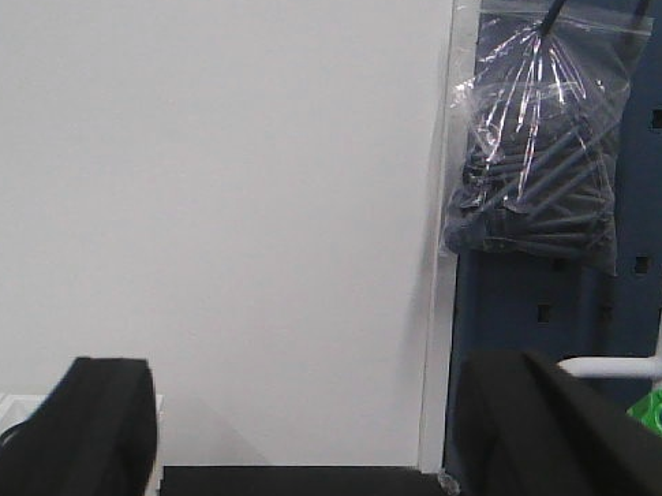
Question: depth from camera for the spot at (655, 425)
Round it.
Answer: The depth is 0.44 m.

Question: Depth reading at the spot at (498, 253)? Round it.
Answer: It's roughly 0.67 m from the lens.

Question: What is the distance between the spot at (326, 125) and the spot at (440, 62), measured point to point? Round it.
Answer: That's roughly 0.13 m.

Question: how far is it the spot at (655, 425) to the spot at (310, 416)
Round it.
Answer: Looks like 0.42 m.

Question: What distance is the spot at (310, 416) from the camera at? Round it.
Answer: Roughly 0.78 m from the viewpoint.

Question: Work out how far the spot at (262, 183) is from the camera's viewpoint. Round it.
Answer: Looks like 0.72 m.

